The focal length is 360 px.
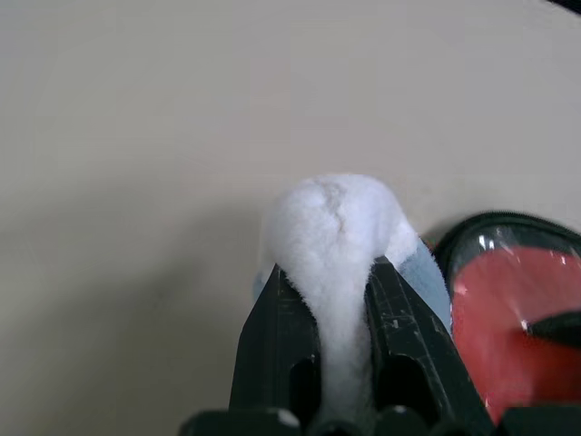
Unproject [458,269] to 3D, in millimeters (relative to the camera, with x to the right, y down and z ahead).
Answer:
(89, 26, 190)

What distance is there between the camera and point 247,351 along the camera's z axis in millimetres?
60

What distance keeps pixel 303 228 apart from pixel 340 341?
0.024 meters

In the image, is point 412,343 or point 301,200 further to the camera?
point 301,200

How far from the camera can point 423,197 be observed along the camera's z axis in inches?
8.71

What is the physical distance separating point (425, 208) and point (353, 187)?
14.7cm

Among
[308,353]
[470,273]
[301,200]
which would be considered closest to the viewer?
[308,353]

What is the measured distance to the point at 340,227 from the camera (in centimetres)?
7.5

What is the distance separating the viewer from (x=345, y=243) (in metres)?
0.073

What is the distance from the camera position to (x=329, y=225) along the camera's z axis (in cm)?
7.6

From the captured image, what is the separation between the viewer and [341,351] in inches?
2.50

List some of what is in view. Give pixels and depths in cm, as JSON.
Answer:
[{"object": "white fluffy ball", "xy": [336, 228], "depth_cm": 7.5}, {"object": "case", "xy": [513, 301], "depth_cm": 19.0}]

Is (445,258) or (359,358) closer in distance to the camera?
(359,358)

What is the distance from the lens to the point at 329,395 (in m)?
0.062

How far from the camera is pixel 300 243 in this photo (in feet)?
0.243

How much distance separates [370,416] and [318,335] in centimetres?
1.6

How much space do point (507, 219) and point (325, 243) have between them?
0.618 ft

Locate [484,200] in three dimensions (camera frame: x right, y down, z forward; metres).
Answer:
(0.126, -0.013, 0.232)
